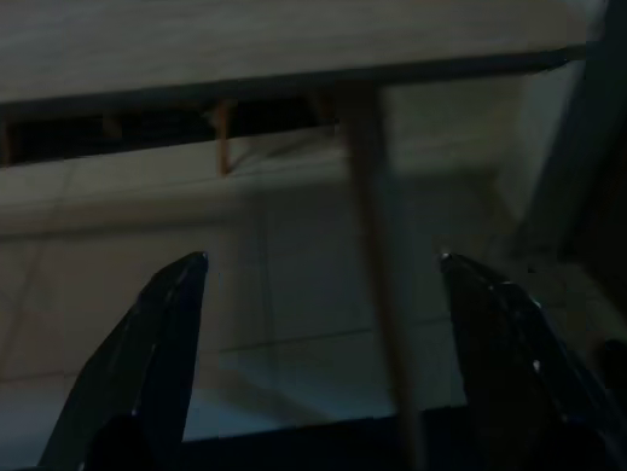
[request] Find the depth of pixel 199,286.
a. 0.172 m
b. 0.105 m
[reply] b.
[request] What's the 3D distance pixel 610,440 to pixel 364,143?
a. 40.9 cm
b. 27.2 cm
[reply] a.
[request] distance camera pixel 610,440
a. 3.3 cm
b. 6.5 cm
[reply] b.
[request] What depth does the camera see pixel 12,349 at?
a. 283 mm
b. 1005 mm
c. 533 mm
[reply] b.
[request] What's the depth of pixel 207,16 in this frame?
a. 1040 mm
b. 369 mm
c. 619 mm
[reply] b.
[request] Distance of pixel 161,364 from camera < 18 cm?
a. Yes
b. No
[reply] a.
